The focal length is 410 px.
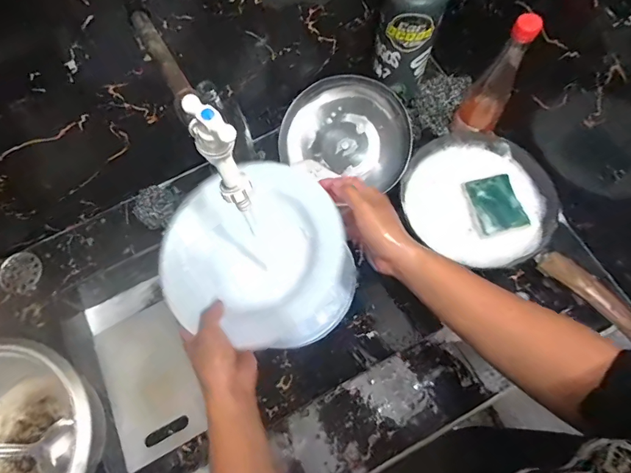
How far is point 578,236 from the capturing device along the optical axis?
2.150ft

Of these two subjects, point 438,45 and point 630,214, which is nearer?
point 630,214

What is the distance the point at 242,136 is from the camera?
2.001ft

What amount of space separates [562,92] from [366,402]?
51.4cm

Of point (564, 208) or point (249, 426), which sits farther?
point (564, 208)

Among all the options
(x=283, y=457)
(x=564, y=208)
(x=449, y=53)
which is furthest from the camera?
(x=449, y=53)

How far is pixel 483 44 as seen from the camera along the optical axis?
0.70 m

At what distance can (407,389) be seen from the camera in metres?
0.59

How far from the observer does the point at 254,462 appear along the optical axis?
41.2 centimetres

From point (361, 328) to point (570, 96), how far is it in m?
0.46

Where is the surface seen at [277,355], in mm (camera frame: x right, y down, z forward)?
(-65, 200, 679)

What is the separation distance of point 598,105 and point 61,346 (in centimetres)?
86.4

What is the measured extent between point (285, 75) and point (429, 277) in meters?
0.42

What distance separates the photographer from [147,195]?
67.0 cm

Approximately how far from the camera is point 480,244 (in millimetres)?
647

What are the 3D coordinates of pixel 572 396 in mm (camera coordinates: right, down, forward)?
(238, 149, 394)

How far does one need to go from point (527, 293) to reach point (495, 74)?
34.0 centimetres

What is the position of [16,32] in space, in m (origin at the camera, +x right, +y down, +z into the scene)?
(-0.355, -0.242, 0.461)

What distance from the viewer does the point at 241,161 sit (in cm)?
63.2

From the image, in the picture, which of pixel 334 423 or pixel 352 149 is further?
pixel 352 149

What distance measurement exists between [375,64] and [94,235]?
1.835 ft

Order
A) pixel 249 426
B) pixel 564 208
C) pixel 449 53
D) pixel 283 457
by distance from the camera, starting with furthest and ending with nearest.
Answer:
1. pixel 449 53
2. pixel 564 208
3. pixel 283 457
4. pixel 249 426

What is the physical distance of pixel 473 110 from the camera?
28.27 inches
